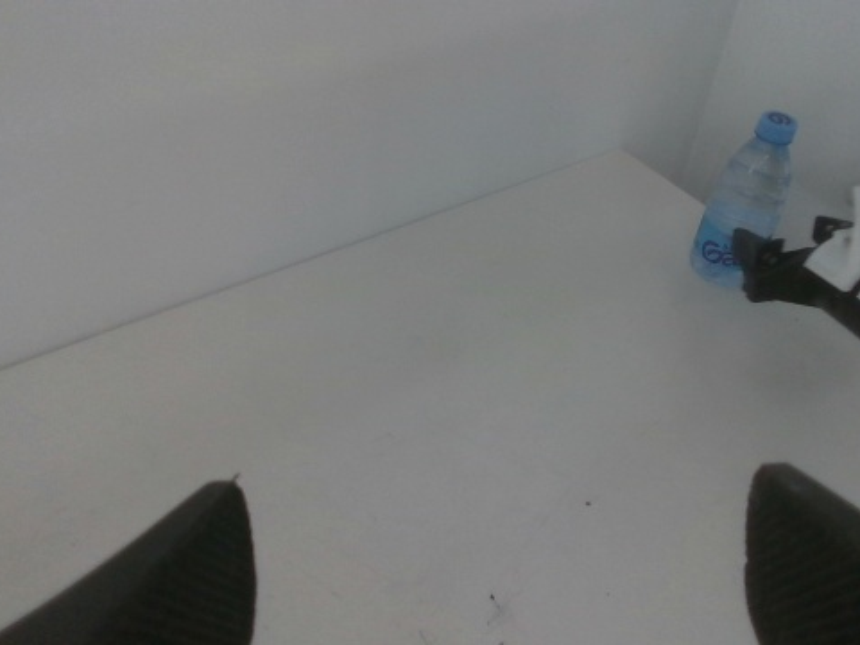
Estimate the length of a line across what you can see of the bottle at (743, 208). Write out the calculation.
Real size ≈ 16.7 cm
Endpoints: (717, 284), (778, 111)
Size in pixels = √((778 - 717)² + (284 - 111)²) = 183 px
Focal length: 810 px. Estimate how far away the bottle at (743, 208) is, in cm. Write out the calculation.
Distance from the camera = focal length × real size / size in pixels = 810 × 16.7 / 183 = 73.9 cm
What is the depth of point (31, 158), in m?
0.544
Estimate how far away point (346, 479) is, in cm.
58.7
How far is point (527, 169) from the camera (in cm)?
87.7
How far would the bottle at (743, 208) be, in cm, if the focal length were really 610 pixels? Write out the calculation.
Distance from the camera = focal length × real size / size in pixels = 610 × 16.7 / 183 = 55.7 cm
